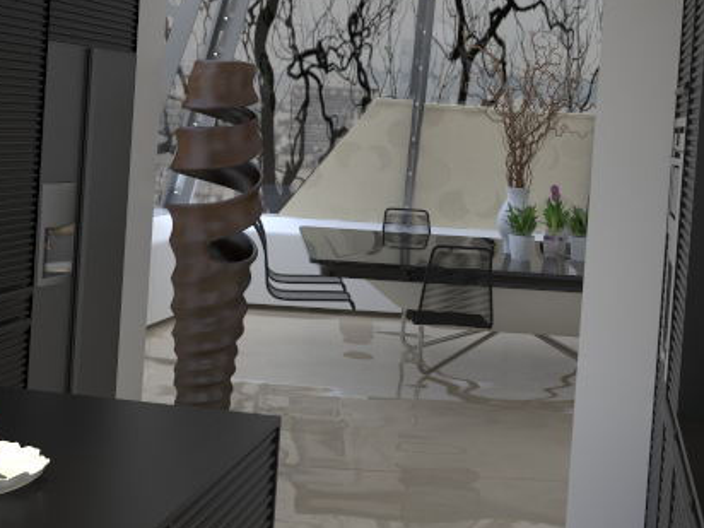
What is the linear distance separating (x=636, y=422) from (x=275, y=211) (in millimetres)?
7321

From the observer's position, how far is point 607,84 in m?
5.40

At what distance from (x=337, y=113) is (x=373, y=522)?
21.7 ft

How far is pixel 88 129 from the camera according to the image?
618 cm

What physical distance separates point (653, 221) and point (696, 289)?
142 centimetres

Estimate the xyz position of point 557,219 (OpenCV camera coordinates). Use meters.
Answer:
(1.35, -0.30, 10.00)

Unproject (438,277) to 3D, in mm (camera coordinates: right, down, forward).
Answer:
(479, 73, 8494)

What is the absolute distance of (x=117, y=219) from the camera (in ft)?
21.8

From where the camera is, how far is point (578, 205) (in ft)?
41.3

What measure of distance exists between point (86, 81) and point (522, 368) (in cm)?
480

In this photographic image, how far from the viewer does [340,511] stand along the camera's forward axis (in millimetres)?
6167

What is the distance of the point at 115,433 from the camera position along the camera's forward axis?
3.36 metres

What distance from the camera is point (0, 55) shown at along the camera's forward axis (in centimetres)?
531

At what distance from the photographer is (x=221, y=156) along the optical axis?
24.7 feet

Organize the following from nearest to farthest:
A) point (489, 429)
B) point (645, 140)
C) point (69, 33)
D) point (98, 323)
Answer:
point (645, 140)
point (69, 33)
point (98, 323)
point (489, 429)

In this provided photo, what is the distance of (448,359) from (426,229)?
2767 millimetres

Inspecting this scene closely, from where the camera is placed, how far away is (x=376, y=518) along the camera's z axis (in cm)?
611

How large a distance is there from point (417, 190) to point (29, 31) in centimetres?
714

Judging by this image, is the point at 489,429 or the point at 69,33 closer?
the point at 69,33

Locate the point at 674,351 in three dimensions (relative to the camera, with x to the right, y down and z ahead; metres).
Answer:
(0.96, 0.26, 4.59)

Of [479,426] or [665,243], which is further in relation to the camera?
[479,426]

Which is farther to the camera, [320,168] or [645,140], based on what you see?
[320,168]

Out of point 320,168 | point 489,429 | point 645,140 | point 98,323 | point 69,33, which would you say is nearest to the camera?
point 645,140
